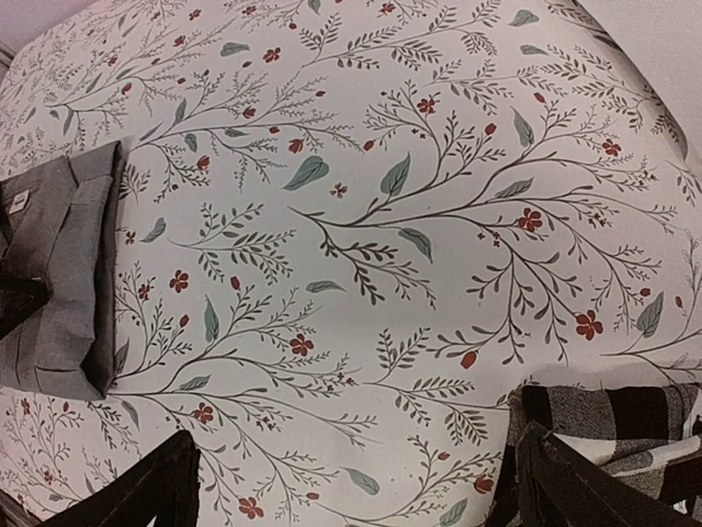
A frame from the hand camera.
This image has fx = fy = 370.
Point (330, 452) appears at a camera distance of 21.0 cm.
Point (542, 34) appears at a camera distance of 24.0 cm.
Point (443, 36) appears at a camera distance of 25.5 cm.
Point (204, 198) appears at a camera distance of 26.3 cm.
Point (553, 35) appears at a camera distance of 23.8 cm.
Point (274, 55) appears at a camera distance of 28.1 cm.
